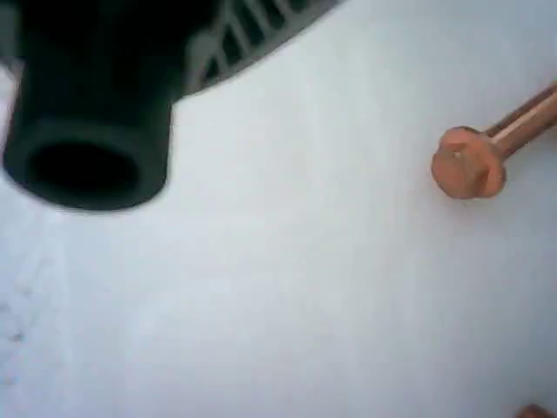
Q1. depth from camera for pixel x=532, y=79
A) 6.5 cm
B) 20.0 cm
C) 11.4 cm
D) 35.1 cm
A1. B

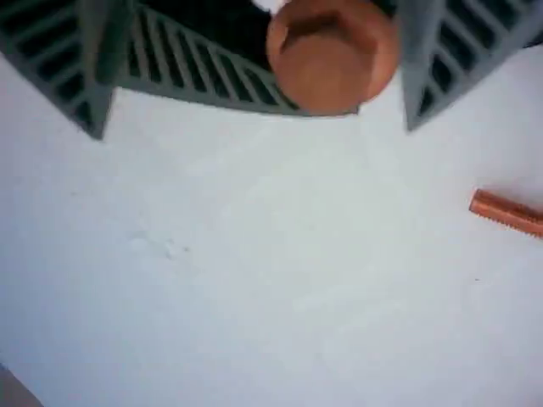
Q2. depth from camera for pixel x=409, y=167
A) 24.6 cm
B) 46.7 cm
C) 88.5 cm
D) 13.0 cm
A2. A

